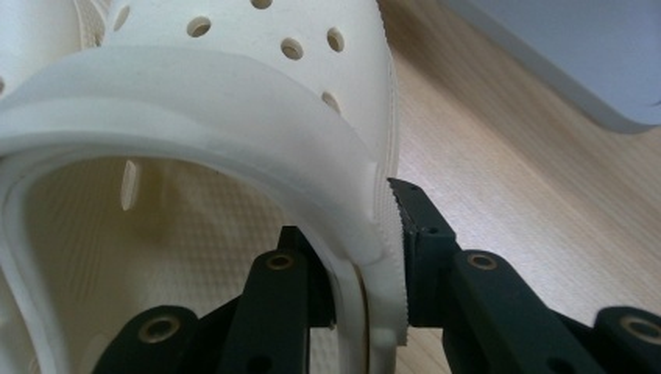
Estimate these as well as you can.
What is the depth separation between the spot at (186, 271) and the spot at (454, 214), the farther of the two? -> Estimated 2.4 cm.
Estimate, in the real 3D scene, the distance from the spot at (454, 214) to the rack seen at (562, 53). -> About 10.0 cm apart.
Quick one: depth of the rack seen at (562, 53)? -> 17.1 cm or so.
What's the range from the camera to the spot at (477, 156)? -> 17.0 cm, roughly.
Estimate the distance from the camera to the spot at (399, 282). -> 7.0 cm, roughly.
